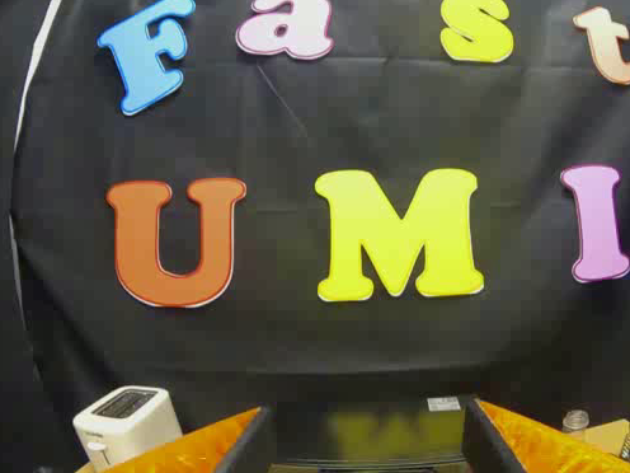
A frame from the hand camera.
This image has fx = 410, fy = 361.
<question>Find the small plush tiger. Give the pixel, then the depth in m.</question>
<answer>Not in the image</answer>
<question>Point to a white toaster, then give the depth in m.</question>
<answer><123, 421>, 0.502 metres</answer>
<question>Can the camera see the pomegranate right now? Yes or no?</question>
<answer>No</answer>
